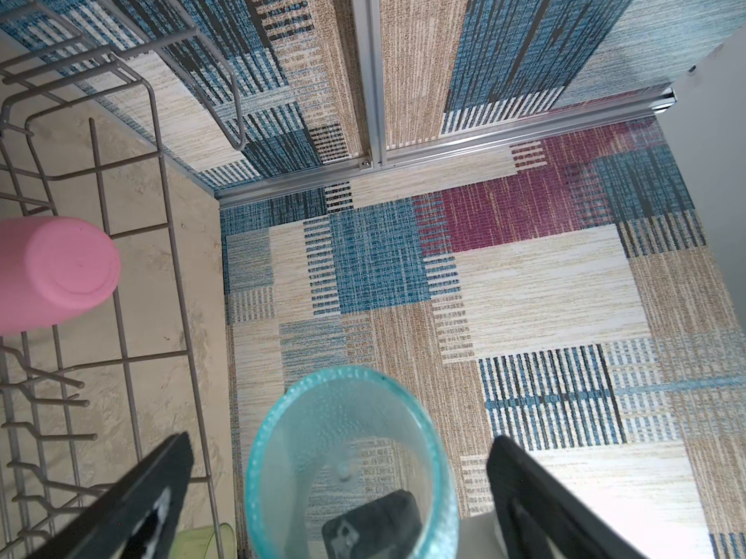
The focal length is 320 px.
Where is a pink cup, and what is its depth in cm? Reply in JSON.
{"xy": [24, 272], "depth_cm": 18.7}
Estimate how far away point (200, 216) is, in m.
0.635
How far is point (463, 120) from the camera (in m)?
0.618
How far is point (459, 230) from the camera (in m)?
0.663
